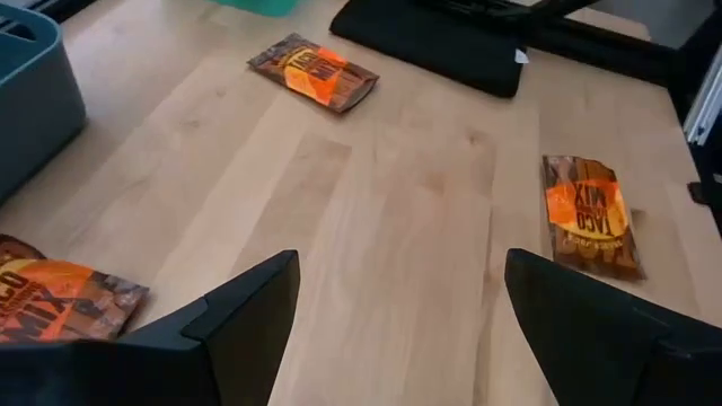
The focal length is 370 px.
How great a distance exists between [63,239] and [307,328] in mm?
188

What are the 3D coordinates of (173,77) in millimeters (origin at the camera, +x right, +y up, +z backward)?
(-195, 132, -370)

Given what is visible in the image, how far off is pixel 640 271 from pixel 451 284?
0.176 metres

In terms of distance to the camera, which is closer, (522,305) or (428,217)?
(522,305)

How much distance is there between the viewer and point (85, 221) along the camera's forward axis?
271 millimetres

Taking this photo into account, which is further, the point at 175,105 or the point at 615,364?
the point at 175,105

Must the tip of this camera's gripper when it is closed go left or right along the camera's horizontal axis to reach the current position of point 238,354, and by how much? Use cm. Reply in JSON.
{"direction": "left", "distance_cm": 3.4}

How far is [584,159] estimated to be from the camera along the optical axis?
365mm

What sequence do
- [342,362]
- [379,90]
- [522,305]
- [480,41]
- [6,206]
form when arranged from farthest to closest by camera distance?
[480,41], [379,90], [6,206], [342,362], [522,305]

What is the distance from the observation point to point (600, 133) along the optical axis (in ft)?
1.382

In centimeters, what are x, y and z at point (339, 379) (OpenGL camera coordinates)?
(-1.6, -11.2, -23.6)

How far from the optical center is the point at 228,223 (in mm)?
287

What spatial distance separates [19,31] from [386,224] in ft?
1.110

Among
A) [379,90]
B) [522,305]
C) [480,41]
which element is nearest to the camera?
[522,305]

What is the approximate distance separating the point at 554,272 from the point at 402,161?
272mm

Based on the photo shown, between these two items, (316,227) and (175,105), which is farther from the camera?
(175,105)

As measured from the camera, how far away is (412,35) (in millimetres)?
461

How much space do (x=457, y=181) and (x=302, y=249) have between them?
0.526ft

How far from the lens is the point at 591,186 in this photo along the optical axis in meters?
0.349

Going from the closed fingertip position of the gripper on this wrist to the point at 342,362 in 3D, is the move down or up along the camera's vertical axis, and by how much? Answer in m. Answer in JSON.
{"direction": "down", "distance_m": 0.084}

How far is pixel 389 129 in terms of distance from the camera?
1.223ft

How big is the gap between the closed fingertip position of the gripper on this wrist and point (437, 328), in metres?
0.174

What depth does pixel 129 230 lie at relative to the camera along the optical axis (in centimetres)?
27.2

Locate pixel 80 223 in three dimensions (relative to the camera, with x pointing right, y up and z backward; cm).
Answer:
(-21.1, -1.3, -26.9)

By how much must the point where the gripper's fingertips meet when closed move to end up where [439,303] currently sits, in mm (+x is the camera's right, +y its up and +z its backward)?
(47, -54, -164)

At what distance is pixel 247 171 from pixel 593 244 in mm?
310

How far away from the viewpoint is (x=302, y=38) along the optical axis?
42.9 cm
